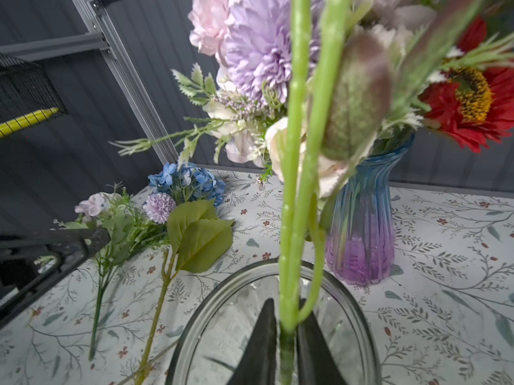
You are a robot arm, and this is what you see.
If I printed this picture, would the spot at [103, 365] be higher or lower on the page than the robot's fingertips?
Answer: Lower.
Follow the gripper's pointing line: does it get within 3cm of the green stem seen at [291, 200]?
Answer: No.
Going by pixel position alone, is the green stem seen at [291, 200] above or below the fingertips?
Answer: Above.
